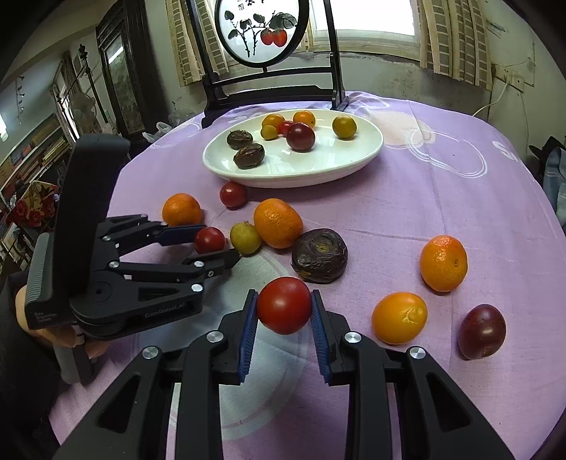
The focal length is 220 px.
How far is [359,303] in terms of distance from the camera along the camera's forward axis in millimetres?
149

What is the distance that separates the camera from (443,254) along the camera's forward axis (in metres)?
0.128

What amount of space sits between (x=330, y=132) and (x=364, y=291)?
0.282 m

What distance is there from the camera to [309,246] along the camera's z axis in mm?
165

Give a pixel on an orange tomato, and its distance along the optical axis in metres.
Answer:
(399,318), 0.108 metres

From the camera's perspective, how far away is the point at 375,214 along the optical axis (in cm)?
20.3

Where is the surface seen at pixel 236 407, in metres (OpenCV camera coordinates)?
(-0.032, 0.111, 0.112)

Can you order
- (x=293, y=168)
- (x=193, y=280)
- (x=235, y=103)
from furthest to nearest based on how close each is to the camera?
(x=235, y=103) > (x=293, y=168) > (x=193, y=280)

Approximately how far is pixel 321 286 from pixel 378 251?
6.0 cm

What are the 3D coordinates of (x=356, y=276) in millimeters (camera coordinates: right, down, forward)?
(57, 28, 165)

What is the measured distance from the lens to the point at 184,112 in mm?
1292

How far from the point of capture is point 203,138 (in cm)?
41.2

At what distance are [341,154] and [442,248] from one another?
19.7cm

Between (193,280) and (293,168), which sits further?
(293,168)

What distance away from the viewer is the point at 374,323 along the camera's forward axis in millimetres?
125

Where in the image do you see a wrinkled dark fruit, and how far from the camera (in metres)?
(319,255), 0.158 metres

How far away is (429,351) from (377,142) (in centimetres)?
24.6

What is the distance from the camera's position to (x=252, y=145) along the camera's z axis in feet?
0.898

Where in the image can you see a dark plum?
(481, 331)

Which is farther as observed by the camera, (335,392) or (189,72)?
(189,72)
